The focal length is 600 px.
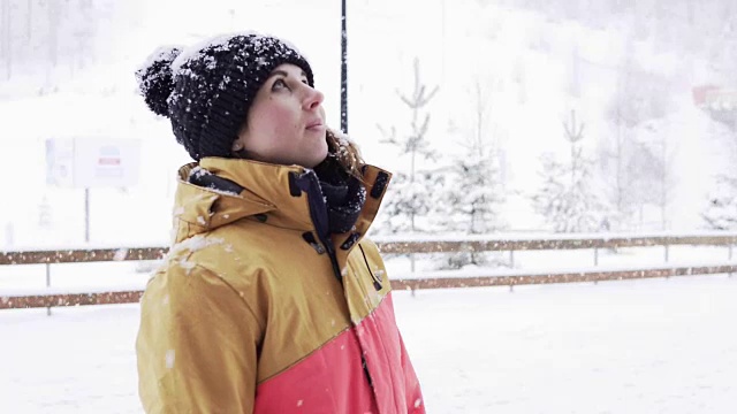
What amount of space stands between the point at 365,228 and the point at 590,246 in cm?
1005

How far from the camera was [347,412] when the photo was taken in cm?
143

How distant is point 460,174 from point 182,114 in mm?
14885

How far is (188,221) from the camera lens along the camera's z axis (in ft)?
4.52

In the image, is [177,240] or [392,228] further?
[392,228]

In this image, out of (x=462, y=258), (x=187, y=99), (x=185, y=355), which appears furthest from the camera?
(x=462, y=258)

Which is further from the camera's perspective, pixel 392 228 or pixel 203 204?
pixel 392 228

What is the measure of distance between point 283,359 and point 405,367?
682 mm

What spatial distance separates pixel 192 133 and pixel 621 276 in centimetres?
1078

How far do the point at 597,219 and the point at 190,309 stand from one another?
26.4 m

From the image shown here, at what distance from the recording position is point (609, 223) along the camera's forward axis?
91.9ft

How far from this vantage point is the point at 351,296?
59.1 inches

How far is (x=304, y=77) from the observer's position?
5.37ft

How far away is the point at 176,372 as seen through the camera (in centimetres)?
122

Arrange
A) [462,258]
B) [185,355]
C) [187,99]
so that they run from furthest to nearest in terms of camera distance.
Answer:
[462,258] → [187,99] → [185,355]

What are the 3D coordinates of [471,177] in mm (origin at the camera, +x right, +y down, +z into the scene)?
(2716, -774, 15852)

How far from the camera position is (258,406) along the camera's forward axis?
133 centimetres

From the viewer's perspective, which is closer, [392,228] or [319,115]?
[319,115]

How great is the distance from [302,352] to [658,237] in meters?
11.7

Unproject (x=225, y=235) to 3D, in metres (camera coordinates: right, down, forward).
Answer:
(-0.32, 0.06, 1.36)

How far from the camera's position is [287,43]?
1617mm

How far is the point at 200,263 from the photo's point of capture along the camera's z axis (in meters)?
1.28

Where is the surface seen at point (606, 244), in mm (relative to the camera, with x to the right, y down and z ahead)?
(4343, 684, 10984)
